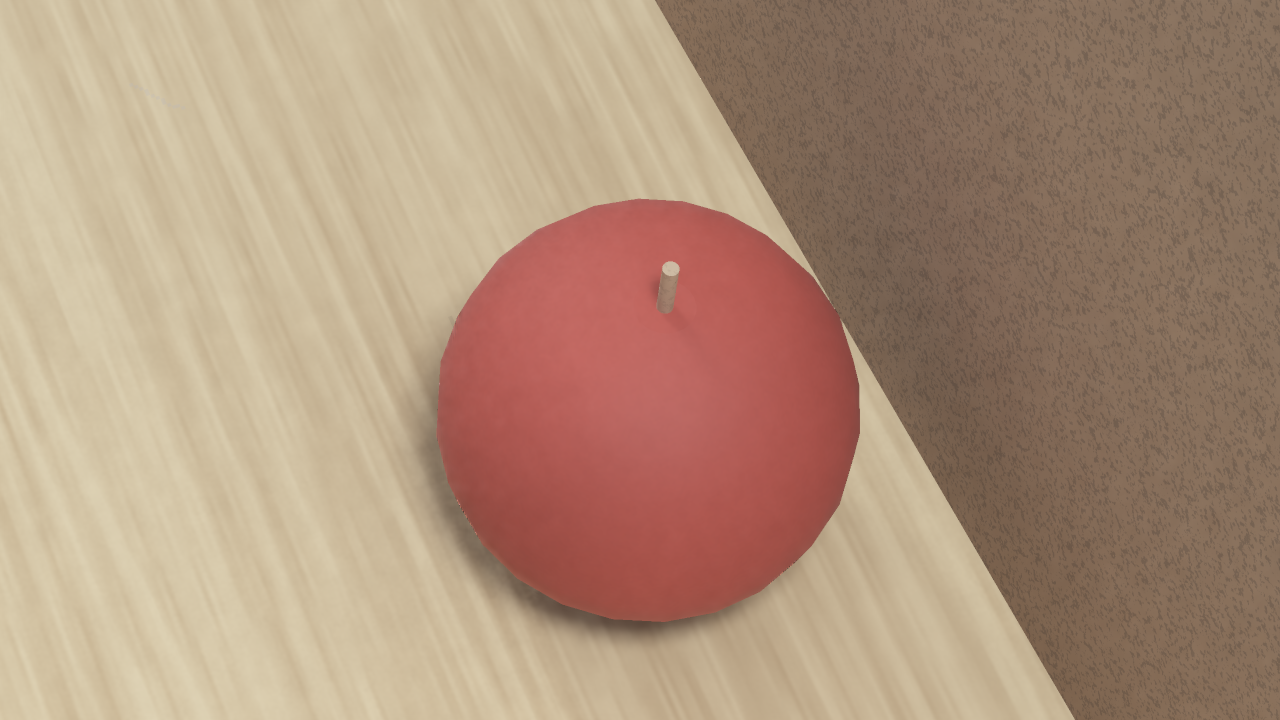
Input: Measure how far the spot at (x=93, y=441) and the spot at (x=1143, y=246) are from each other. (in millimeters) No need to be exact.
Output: 182 millimeters
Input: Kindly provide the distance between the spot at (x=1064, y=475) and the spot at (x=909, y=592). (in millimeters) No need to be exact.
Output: 48 millimeters
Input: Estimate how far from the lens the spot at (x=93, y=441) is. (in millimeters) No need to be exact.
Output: 591 millimeters
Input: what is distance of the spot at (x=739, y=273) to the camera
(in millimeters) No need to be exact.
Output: 549 millimeters
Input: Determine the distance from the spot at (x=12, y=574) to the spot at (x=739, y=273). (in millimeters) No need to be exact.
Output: 125 millimeters
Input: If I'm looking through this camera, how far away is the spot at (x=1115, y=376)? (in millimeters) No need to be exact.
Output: 521 millimeters
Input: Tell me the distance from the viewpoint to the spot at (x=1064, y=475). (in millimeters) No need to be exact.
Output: 550 millimeters
